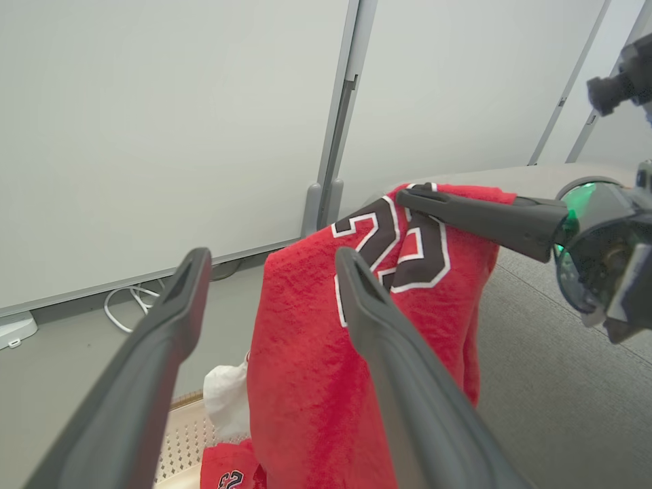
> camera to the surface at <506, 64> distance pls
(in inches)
41.4 in
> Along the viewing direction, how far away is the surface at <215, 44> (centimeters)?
53.6 cm
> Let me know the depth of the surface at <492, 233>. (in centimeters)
17.1 cm
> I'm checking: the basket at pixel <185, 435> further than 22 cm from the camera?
yes
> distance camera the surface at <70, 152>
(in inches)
19.0 in
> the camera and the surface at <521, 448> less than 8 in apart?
no
